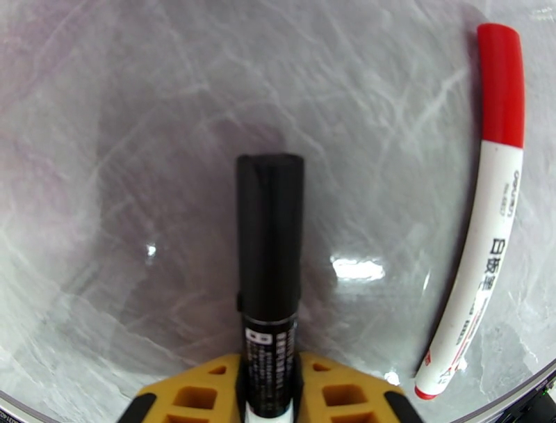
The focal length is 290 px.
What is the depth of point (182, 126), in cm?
6.4
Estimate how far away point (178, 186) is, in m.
0.069
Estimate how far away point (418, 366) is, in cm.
10.5
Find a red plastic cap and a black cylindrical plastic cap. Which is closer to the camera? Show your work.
Red plastic cap: pixel (420, 392), depth ≈ 9.6 cm
Black cylindrical plastic cap: pixel (269, 181), depth ≈ 5.7 cm
Comparison: 5.7 < 9.6
Closer to the camera: black cylindrical plastic cap
